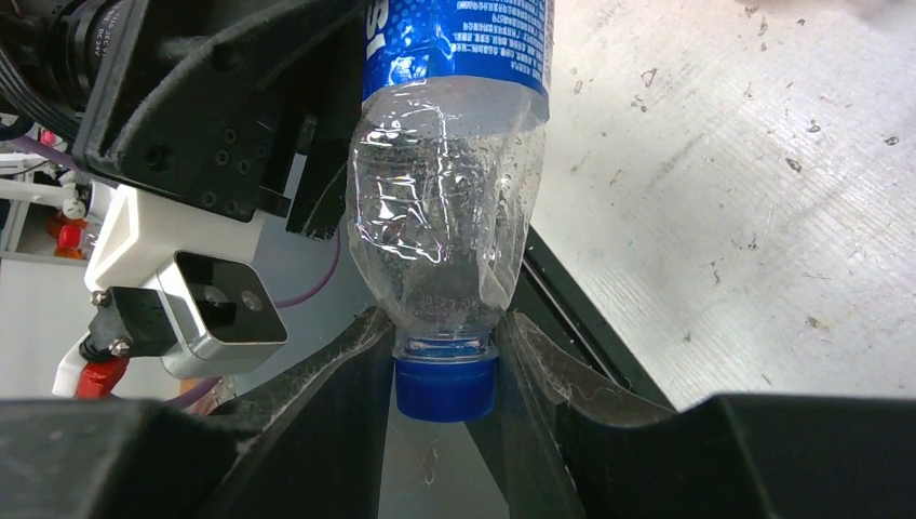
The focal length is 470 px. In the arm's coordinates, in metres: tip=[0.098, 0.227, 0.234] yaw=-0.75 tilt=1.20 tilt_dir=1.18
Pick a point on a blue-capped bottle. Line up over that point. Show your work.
Blue-capped bottle: at (446, 150)
Spot straight below the gripper: (679, 333)
Error right in the picture ≈ 0.026 m (as if seen from straight overhead; perspective puts the point's pixel left of the landing spot)
Error up in the picture ≈ 0.039 m
Picture right, in the arm's axes = (cos(yaw), sin(yaw)) = (cos(-0.75), sin(-0.75)) = (0.732, -0.682)
Picture up, in the arm's axes = (-sin(yaw), cos(yaw)) = (0.682, 0.732)
Move = error right · picture right + error up · picture up = 0.026 · (0.732, -0.682) + 0.039 · (0.682, 0.732) = (0.046, 0.011) m
Goal = tip + move = (0.098, 0.227) + (0.046, 0.011) = (0.144, 0.238) m
Distance to move = √(0.046² + 0.011²) = 0.047 m
Lined up already (within 0.02 m)? 0.047 ≥ 0.02, so no
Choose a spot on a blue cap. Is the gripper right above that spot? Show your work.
Blue cap: at (446, 391)
Spot straight below the gripper: (679, 333)
Error right in the picture ≈ 0.014 m (as if seen from straight overhead; perspective puts the point's pixel left of the landing spot)
Error up in the picture ≈ -0.022 m
Picture right, in the arm's axes = (cos(yaw), sin(yaw)) = (cos(-0.75), sin(-0.75)) = (0.732, -0.682)
Picture up, in the arm's axes = (-sin(yaw), cos(yaw)) = (0.682, 0.732)
Move = error right · picture right + error up · picture up = 0.014 · (0.732, -0.682) + (-0.022) · (0.682, 0.732) = (-0.005, -0.026) m
Goal = tip + move = (0.098, 0.227) + (-0.005, -0.026) = (0.093, 0.201) m
Distance to move = √((-0.005)² + (-0.026)²) = 0.026 m
Lined up (within 0.02 m)? 0.026 ≥ 0.02, so no
